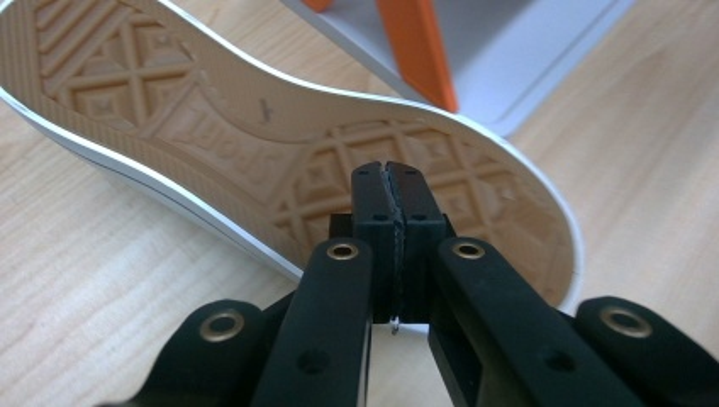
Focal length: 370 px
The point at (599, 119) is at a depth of 23 cm.
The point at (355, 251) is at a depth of 8 cm.
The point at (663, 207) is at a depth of 21 cm.
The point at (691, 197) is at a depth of 21 cm.
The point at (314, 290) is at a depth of 7 cm.
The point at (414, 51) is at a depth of 19 cm.
